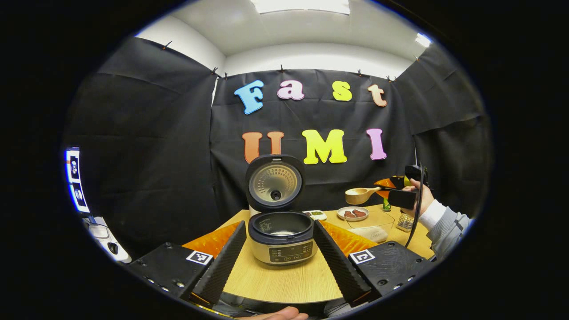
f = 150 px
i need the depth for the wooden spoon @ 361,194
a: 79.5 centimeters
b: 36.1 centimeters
b

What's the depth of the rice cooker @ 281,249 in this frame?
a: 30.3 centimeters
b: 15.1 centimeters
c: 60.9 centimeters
a

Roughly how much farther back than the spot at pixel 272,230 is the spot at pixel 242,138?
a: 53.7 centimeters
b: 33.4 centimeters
a

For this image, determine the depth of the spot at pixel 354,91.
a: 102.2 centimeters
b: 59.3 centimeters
a

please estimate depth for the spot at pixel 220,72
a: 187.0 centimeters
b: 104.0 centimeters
b

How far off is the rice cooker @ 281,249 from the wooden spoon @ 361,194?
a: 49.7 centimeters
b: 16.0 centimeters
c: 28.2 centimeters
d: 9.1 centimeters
c

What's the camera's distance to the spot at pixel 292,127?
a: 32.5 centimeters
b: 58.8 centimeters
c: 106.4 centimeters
c

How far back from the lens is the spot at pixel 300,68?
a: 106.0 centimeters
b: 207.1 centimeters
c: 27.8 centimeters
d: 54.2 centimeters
a

